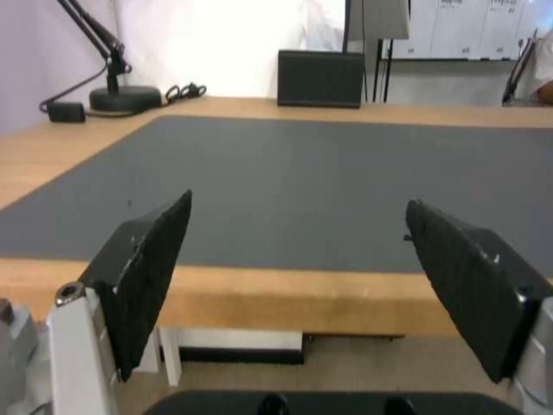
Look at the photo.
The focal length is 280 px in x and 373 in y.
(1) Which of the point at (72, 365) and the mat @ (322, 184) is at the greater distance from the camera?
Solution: When the point at (72, 365) and the mat @ (322, 184) are compared by camera distance, the farther is the mat @ (322, 184).
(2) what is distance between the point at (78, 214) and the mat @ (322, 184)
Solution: A straight line from the point at (78, 214) to the mat @ (322, 184) would be 9.5 inches long.
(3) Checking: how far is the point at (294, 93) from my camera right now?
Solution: The distance from the camera to the point at (294, 93) is 26.4 inches.
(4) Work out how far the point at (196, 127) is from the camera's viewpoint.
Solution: The camera depth at the point at (196, 127) is 19.6 inches.
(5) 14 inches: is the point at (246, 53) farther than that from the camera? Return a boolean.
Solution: true
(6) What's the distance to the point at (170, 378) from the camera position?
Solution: The point at (170, 378) has a depth from the camera of 40.9 inches.
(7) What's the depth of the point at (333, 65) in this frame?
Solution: The point at (333, 65) appears at a camera distance of 25.6 inches.
